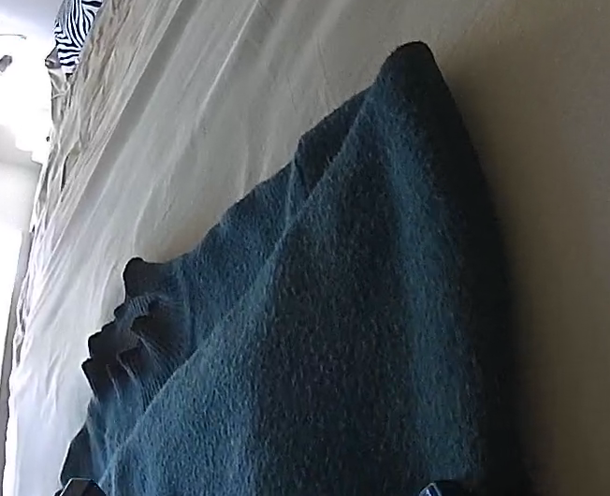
Please tell me the depth of point (405, 163) as seen from the camera.
=> about 0.161 meters
What is the true 3D distance from point (154, 79) to point (224, 465)?
=> about 0.437 meters
In this picture, how far from the camera is point (68, 357)?
=> about 0.552 meters
What's the depth of point (94, 260) in this frame?
=> about 0.550 meters
If I'm looking through this camera, how far away is point (572, 261)?
=> about 0.126 meters
Which sits closer to the camera, point (154, 79) or point (224, 465), in this frame?
=> point (224, 465)
How much distance lies between point (405, 163) and point (94, 260), point to point?
=> about 0.456 meters
